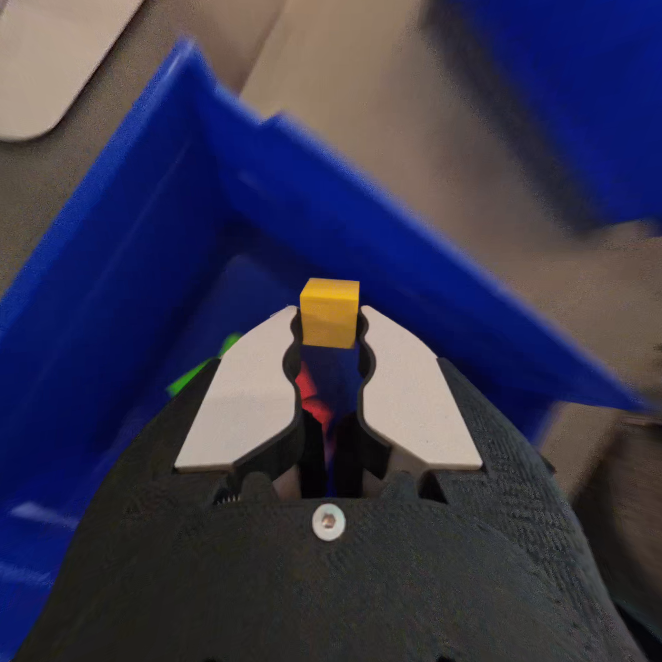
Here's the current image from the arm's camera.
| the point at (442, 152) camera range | 22 cm |
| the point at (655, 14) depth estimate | 15 cm |
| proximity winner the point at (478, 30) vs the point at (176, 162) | The point at (176, 162) |
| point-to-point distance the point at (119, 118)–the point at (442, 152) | 22 cm |
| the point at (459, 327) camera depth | 18 cm |
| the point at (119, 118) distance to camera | 17 cm |
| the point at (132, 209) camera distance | 11 cm |
